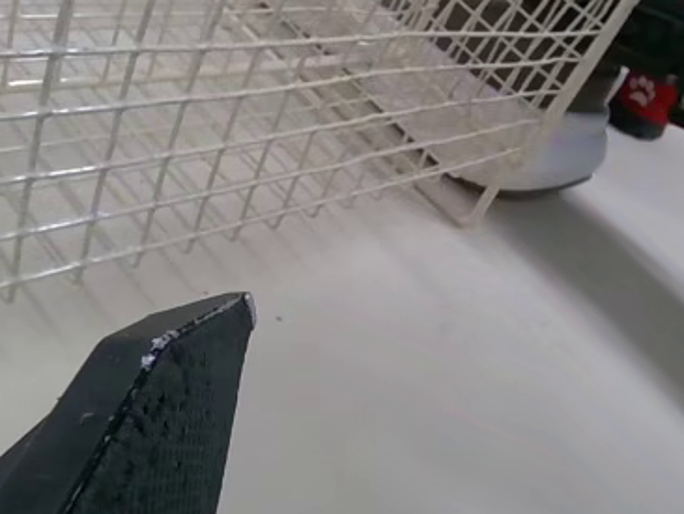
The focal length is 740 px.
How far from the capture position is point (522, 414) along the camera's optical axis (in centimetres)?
21.1

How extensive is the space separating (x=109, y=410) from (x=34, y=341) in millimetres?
116

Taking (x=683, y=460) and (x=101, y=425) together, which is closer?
(x=101, y=425)

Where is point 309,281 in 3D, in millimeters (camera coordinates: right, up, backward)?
(-9, -7, -219)

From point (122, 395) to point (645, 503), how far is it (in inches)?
7.08

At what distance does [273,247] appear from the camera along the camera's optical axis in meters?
0.223

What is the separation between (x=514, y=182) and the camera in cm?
28.8

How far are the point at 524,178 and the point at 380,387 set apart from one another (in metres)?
0.130

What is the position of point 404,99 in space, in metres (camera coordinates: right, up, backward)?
(0.025, 0.060, -0.283)

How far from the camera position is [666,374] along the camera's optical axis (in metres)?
0.252

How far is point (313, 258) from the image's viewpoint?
0.743ft

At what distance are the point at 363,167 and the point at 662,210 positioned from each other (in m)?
0.167

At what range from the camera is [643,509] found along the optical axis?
7.90 inches

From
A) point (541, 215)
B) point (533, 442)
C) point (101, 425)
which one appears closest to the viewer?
point (101, 425)

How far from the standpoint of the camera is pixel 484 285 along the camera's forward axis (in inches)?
9.82

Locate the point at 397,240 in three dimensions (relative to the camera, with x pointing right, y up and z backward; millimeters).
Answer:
(19, 5, -248)

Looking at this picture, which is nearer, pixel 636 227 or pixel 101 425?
pixel 101 425

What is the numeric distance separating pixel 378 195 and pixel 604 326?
9.4cm

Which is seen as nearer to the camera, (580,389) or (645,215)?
(580,389)

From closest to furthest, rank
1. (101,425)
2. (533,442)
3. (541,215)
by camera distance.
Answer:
1. (101,425)
2. (533,442)
3. (541,215)

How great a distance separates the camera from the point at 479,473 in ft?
0.618

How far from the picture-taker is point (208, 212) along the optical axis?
225 mm

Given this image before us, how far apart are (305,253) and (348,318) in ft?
0.086
